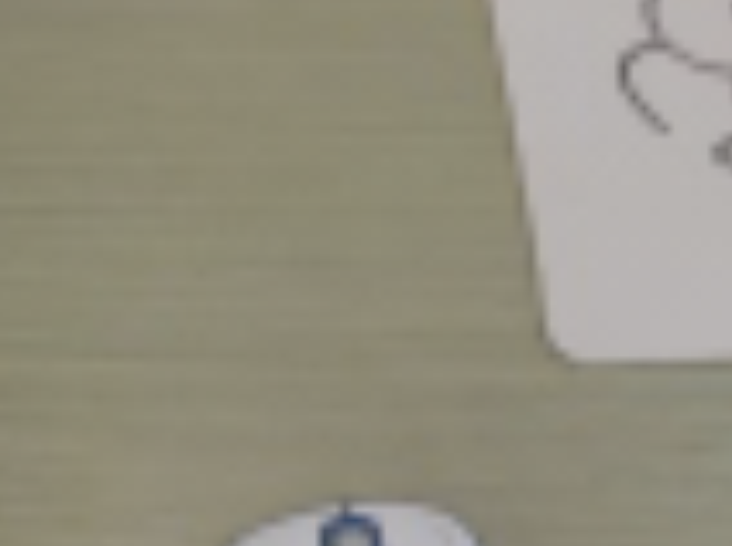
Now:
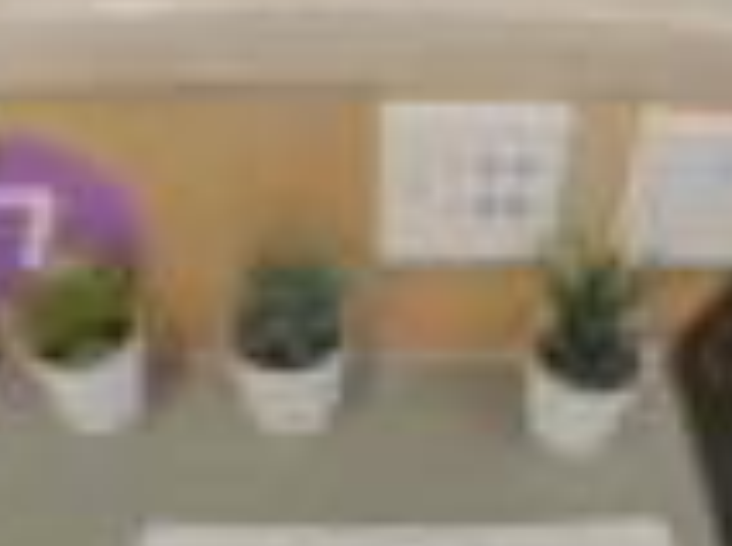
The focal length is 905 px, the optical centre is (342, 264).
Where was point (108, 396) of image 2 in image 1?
out of view
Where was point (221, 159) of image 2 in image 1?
out of view
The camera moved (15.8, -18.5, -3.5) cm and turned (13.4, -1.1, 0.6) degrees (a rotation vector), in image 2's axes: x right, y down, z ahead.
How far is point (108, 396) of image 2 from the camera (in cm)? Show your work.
Same point in image 1: out of view, so can't triangulate
Estimated depth ≈ 44.1 cm
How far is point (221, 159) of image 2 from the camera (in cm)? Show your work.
Same point in image 1: out of view, so can't triangulate
Estimated depth ≈ 42.1 cm
